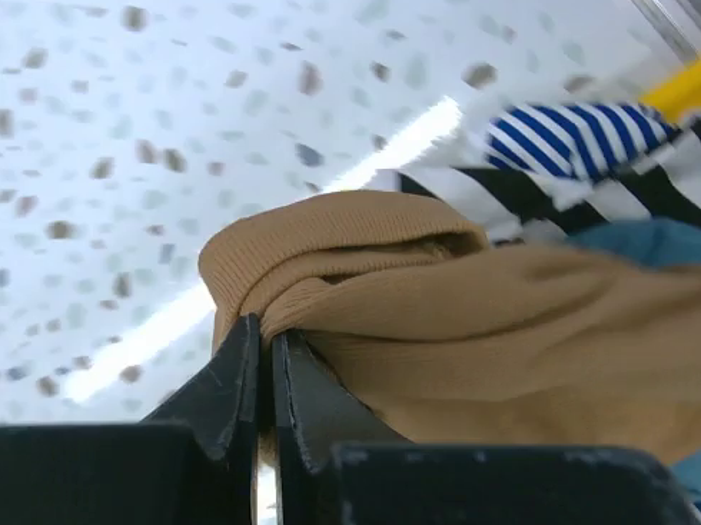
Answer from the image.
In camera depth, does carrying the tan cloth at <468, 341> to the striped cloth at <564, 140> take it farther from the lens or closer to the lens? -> Farther
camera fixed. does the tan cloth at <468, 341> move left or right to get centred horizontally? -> Left
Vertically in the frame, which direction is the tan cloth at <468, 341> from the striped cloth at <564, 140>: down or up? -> Down
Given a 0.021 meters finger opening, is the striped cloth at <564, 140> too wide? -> Yes
